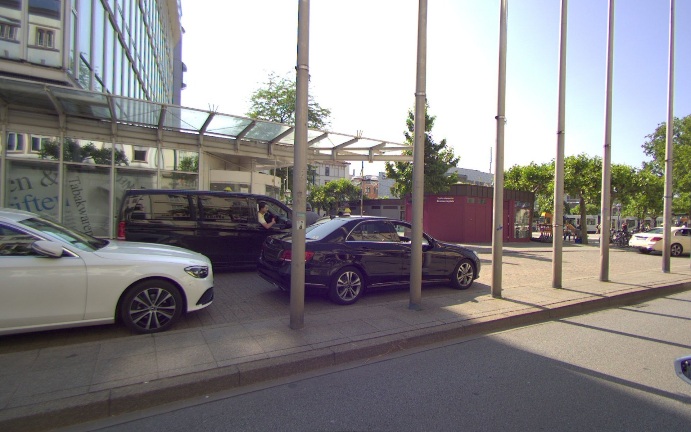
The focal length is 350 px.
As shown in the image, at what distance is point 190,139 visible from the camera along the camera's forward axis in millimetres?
12670

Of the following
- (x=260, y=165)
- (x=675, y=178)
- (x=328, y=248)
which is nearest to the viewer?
(x=328, y=248)

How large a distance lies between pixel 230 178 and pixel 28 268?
10.1 m

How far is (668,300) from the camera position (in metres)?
7.13

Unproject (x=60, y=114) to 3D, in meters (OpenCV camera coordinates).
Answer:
(-8.63, -2.99, 10.63)

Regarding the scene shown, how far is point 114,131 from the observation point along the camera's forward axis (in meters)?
11.4

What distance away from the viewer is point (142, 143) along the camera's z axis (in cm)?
1199

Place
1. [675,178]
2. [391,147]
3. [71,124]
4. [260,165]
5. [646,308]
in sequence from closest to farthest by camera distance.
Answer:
[646,308] < [71,124] < [391,147] < [260,165] < [675,178]

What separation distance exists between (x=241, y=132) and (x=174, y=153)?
2457 millimetres

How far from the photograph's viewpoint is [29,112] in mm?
10415

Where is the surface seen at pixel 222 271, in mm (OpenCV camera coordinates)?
(-2854, 1164, 8056)

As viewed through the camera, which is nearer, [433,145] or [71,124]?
[71,124]

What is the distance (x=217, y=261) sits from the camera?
7.86m

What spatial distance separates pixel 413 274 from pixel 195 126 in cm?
1029

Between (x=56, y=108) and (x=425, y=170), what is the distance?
14.3m

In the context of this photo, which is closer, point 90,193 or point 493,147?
point 493,147

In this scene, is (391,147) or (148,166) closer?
(148,166)

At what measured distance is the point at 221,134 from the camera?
1324 centimetres

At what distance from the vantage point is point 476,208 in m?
21.4

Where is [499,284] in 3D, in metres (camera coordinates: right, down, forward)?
(3.13, 1.32, 7.31)

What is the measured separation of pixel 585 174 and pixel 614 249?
6.64 m

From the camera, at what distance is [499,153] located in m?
6.48

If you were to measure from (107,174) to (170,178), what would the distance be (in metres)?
1.94
